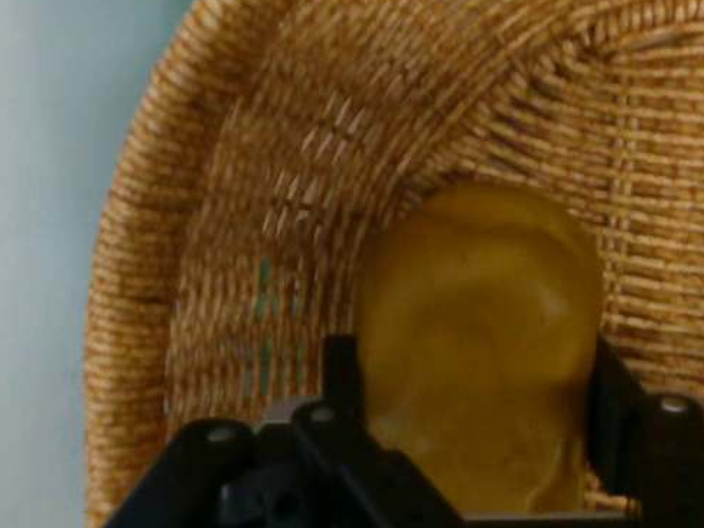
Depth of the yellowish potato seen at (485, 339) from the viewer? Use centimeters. approximately 17.1 cm
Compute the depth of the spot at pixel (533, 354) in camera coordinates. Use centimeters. approximately 17.0 cm
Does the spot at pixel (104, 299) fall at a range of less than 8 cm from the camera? no
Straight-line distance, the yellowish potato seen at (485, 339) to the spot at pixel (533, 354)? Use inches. approximately 0.4 in
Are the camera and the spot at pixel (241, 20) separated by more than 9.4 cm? yes
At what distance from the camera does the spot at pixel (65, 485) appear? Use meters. approximately 0.303 m
